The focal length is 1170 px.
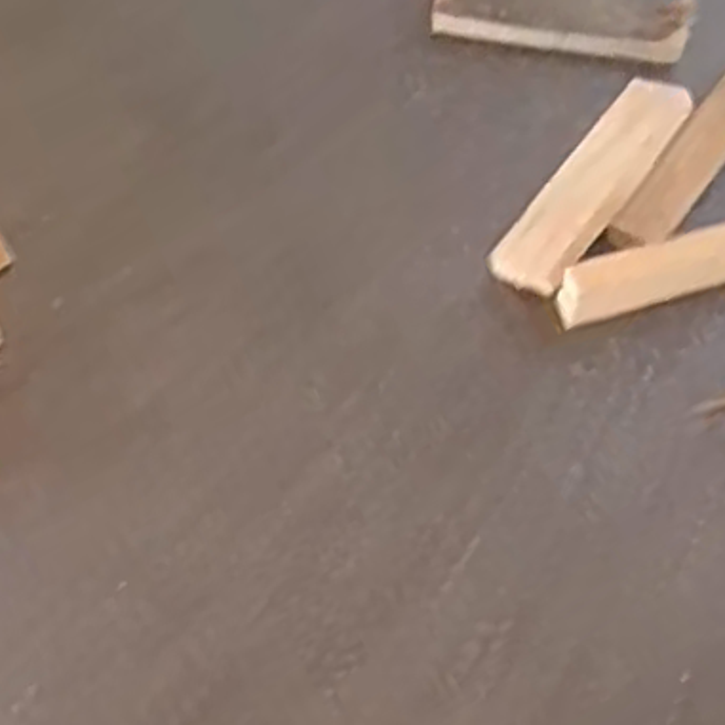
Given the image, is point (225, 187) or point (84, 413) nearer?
point (84, 413)

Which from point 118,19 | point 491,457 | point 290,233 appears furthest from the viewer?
point 118,19

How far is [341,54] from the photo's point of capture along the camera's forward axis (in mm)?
733

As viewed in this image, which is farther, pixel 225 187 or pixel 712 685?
pixel 225 187

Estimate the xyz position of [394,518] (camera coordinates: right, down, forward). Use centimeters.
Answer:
(1.6, 7.9, 58.6)

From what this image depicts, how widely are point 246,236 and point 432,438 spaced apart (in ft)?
0.53

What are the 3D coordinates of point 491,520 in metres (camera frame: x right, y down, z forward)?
(0.065, 0.080, 0.584)

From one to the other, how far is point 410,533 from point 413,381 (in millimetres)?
87

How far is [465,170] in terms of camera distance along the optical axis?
690 millimetres

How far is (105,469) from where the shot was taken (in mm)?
599

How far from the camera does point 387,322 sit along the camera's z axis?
0.64m

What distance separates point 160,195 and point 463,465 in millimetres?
234

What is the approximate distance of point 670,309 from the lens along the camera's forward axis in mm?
642

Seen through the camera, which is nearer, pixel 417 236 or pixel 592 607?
pixel 592 607

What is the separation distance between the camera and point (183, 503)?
58.9 centimetres

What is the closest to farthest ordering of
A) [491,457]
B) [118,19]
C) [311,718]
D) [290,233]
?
[311,718] → [491,457] → [290,233] → [118,19]

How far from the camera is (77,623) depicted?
1.850ft

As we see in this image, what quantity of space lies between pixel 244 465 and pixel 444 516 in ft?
0.35

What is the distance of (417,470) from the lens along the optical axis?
59.8cm

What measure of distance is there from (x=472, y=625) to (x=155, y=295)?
0.810ft

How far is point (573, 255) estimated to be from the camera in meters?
0.63

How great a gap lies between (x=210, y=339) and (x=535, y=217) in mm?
192

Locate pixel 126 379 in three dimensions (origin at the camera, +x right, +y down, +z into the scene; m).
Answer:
(-0.123, 0.009, 0.619)
